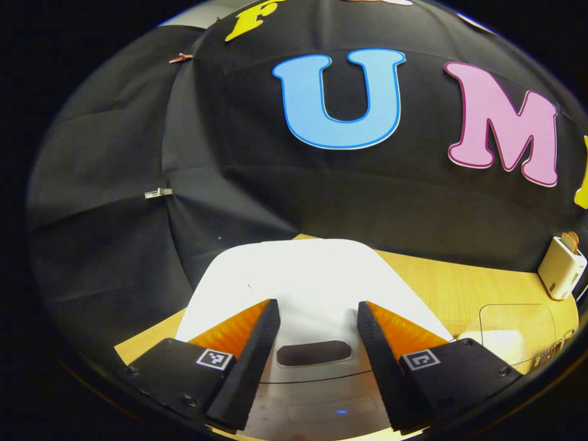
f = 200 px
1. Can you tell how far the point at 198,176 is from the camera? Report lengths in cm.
64.6 centimeters
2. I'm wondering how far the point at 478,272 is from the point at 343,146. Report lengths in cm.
57.0 centimeters
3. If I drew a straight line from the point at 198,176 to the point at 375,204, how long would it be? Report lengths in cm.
59.7 centimeters
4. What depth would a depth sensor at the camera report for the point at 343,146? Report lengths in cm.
40.0 centimeters
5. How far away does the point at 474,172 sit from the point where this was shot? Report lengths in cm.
28.1 centimeters
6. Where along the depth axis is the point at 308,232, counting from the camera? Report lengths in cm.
65.6 centimeters
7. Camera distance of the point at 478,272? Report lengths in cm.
37.9 centimeters
